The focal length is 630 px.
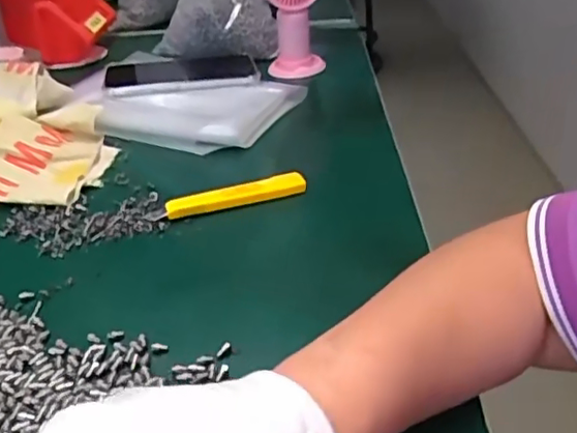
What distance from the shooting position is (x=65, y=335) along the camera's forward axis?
393mm

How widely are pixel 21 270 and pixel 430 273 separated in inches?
11.33

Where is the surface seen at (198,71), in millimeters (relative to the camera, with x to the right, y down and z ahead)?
(-110, -175, 755)

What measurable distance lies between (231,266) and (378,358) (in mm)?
226

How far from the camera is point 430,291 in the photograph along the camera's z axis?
1.094 feet

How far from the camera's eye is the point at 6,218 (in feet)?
1.67

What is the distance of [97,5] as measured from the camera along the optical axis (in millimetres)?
878

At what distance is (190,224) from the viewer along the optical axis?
0.49 m

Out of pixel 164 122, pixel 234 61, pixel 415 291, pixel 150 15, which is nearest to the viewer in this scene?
pixel 415 291

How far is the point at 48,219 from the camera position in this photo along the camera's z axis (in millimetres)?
500

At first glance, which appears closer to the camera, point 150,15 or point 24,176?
point 24,176

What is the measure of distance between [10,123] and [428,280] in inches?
17.49

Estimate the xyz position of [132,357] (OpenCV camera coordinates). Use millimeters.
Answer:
(-93, 84, 372)

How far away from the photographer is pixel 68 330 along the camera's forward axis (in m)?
0.40

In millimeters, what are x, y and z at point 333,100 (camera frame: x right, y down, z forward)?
(49, -127, 689)

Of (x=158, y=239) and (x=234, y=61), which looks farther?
(x=234, y=61)

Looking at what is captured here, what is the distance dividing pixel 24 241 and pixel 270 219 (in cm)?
19.4

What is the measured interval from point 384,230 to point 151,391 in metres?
0.31

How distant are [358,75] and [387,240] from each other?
277mm

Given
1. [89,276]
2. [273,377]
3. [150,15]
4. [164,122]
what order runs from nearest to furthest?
[273,377]
[89,276]
[164,122]
[150,15]

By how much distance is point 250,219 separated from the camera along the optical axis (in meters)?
0.50

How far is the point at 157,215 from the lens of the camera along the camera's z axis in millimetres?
495

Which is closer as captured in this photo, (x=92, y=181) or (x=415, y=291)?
(x=415, y=291)
